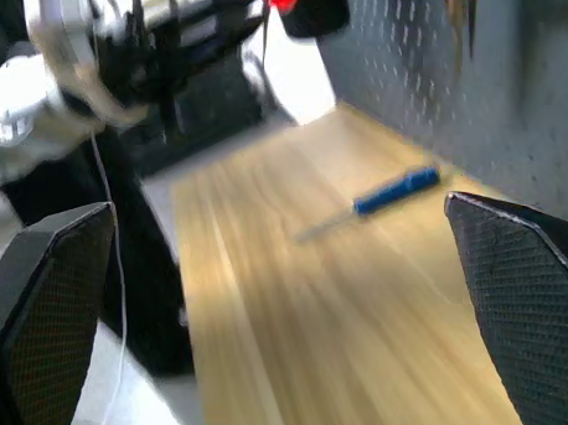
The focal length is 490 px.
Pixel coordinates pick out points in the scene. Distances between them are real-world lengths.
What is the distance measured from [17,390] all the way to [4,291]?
1.3 centimetres

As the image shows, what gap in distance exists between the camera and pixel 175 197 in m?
0.686

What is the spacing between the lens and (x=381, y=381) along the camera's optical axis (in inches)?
12.73

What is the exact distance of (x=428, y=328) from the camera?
343 millimetres

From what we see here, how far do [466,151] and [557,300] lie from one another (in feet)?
1.335

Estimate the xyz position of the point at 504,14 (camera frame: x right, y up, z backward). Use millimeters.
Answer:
(135, 122, -306)

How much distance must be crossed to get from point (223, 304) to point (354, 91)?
390 millimetres

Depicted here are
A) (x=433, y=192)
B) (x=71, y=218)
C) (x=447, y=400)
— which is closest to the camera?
(x=71, y=218)

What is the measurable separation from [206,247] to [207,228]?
4.1cm

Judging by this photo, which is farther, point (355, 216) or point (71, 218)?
point (355, 216)

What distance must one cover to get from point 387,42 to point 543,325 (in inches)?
18.49

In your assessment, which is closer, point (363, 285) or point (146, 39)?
point (146, 39)

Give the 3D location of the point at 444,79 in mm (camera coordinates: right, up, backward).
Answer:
(137, 114, -425)

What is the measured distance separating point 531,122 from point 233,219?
0.328 m

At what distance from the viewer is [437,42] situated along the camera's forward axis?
40.4 cm

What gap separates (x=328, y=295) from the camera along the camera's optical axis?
1.328 feet

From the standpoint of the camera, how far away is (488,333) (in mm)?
94

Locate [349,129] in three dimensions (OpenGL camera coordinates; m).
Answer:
(0.087, 0.113, -0.666)

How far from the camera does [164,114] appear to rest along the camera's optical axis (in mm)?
364

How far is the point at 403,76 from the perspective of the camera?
507 millimetres

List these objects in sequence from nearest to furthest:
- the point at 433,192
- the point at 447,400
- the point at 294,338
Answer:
1. the point at 447,400
2. the point at 294,338
3. the point at 433,192

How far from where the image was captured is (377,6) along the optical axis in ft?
1.561
